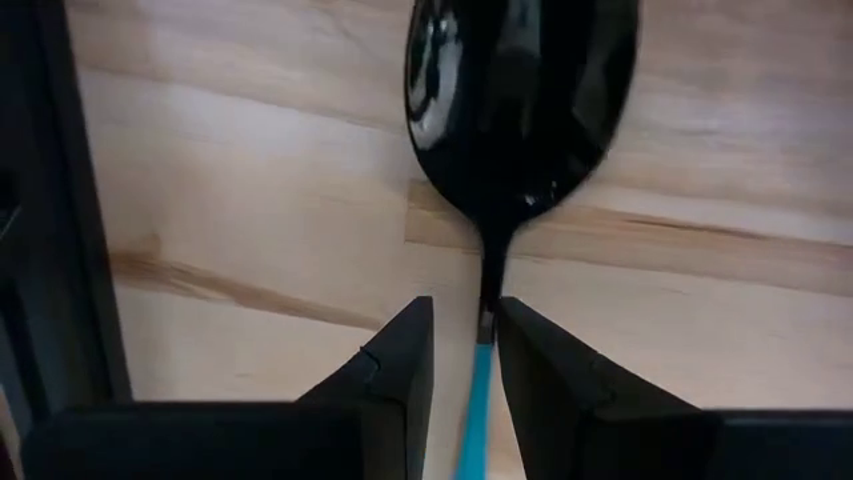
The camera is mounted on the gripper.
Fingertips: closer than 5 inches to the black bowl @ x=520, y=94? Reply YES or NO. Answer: YES
